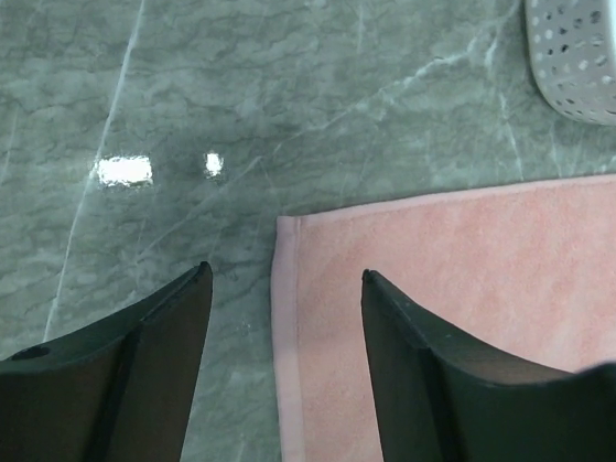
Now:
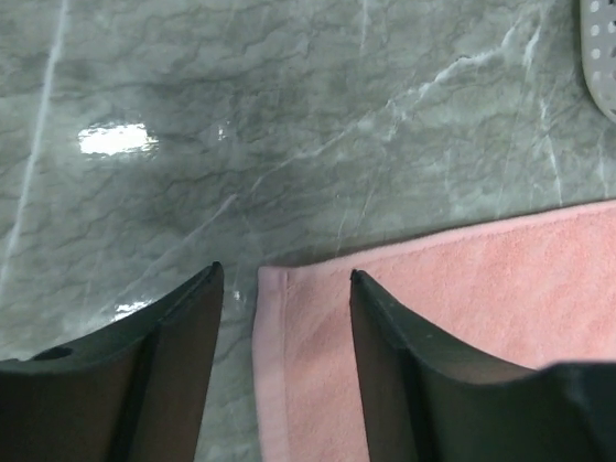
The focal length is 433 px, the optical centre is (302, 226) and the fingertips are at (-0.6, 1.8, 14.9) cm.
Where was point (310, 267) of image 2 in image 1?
[318, 214]
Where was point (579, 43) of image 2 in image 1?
[527, 50]
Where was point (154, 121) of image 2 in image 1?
[201, 96]
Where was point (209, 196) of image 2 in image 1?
[240, 156]
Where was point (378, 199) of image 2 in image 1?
[372, 166]
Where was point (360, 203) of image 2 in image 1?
[358, 169]
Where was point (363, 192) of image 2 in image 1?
[360, 160]
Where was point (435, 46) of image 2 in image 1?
[416, 49]
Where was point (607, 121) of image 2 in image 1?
[556, 114]
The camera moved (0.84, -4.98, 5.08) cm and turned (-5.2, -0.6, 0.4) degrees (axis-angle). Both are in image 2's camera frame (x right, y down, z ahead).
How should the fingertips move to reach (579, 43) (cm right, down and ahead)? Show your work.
In image 1: (527, 50)
Lens distortion: small
With the camera's turn undone = (527, 50) rotated by (5.2, 0.6, -0.4) degrees = (541, -1)
Disparity in y = -1 - 43 = -44 px
Pixels from centre = -1 - 226 = -227 px
Depth = (focal length × move down - pixels from centre × move ahead) / disparity = (433 × (-4.98) - (-227) × 5.08) / (-44) = (-2156.34 - (-1153.16)) / (-44) = -1003.18 / (-44) = 22.8 cm
Right of the camera ≈ 14.8 cm
Down from the camera ≈ -9.8 cm
Offset = (right, down, depth) - fingertips = (14.8, -9.8, 22.8) - (-0.6, 1.8, 14.9) = (15.4, -11.6, 7.9) cm
Between the fingers? no
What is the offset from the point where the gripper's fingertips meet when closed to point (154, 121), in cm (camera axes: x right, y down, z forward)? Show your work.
In image 1: (201, 96)
Lens distortion: small
With the camera's turn undone = (201, 96) rotated by (5.2, 0.6, -0.4) degrees = (202, 53)
Disparity in y = 53 - 121 = -68 px
Pixels from centre = 53 - 226 = -173 px
Depth = (focal length × move down - pixels from centre × move ahead) / disparity = (433 × (-4.98) - (-173) × 5.08) / (-68) = (-2156.34 - (-878.84)) / (-68) = -1277.5 / (-68) = 18.8 cm
Right of the camera = (x - centre x) × depth / focal length = (154 - 302) × 18.8 / 433 = -6.4 cm
Down from the camera = (y - centre y) × depth / focal length = (121 - 226) × 18.8 / 433 = -4.6 cm
Offset = (right, down, depth) - fingertips = (-6.4, -4.6, 18.8) - (-0.6, 1.8, 14.9) = (-5.8, -6.4, 3.9) cm
Between the fingers? no
